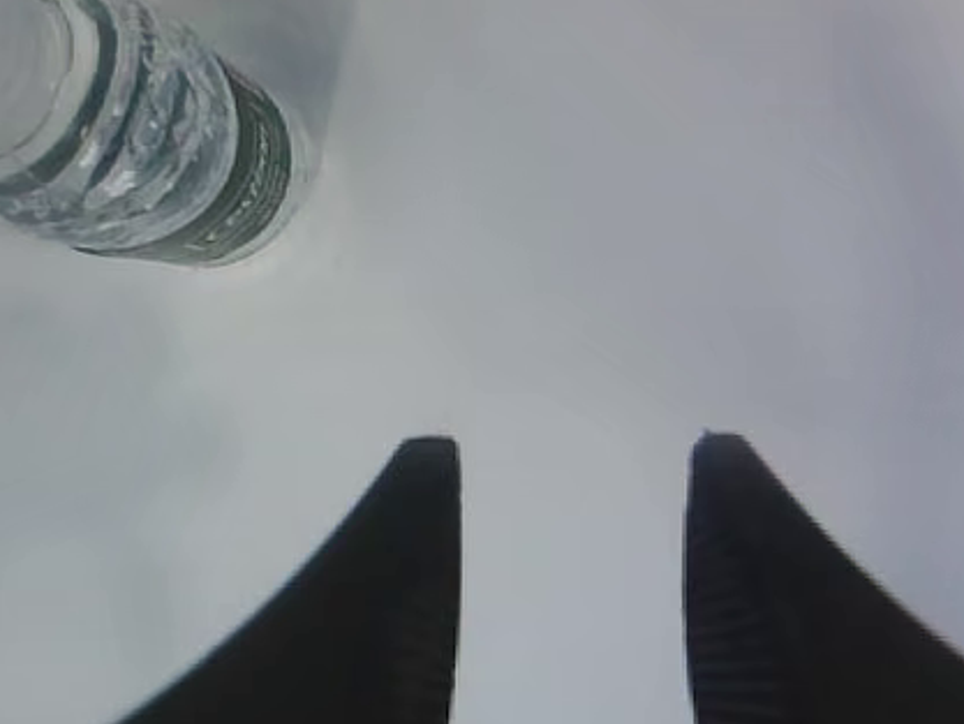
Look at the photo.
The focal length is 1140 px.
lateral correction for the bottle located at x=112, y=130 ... Left.
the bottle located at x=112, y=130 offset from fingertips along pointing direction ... 131 millimeters.
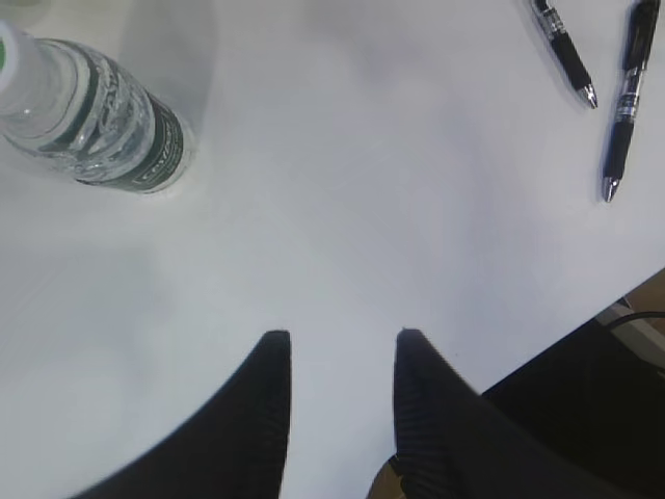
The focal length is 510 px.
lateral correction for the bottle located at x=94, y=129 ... Left.
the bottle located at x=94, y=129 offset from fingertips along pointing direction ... 125 millimeters.
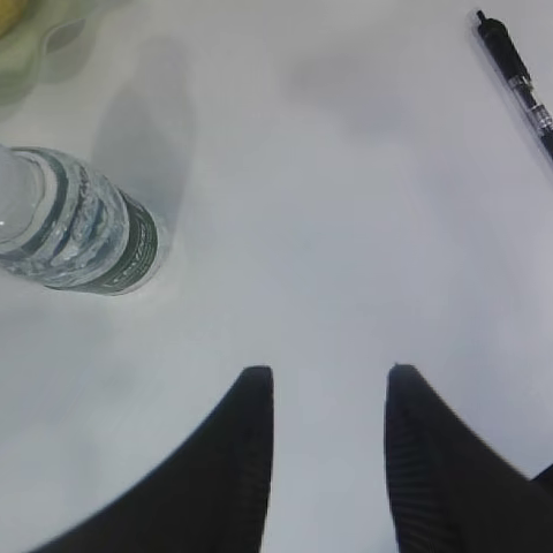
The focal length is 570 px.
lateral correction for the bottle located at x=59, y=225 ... Left.
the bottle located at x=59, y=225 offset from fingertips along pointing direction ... 124 millimeters.
